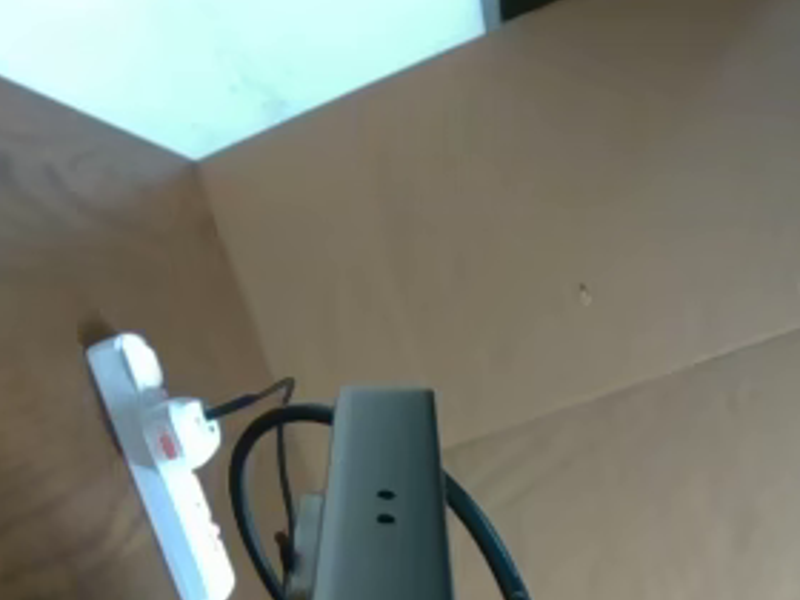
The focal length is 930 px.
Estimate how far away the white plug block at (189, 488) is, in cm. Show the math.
Physical size ~ 20.4 cm
Edges: (129, 334), (230, 592)
Apparent size = sqrt((230 - 129)**2 + (592 - 334)**2) = 277 px
Distance from the camera = focal length * physical size / apparent size = 930 * 20.4 / 277 = 68.5 cm
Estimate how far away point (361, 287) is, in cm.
106.1
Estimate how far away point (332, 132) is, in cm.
104.7
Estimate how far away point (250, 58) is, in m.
0.82
